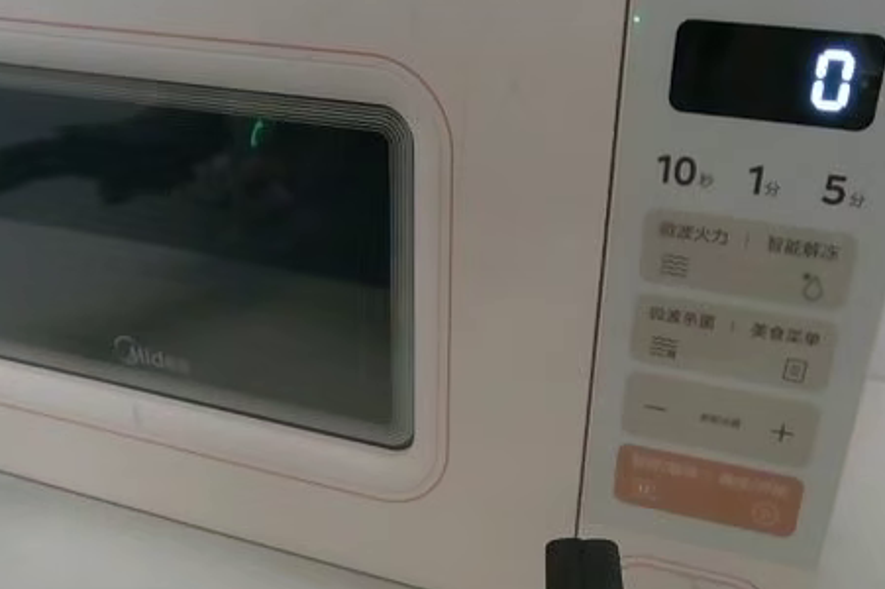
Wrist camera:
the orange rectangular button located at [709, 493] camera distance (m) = 0.249
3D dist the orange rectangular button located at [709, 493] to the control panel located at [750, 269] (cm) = 7.7
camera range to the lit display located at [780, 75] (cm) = 19.9
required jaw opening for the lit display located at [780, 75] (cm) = 2.3
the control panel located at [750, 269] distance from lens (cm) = 21.9
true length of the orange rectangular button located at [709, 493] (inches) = 2.3
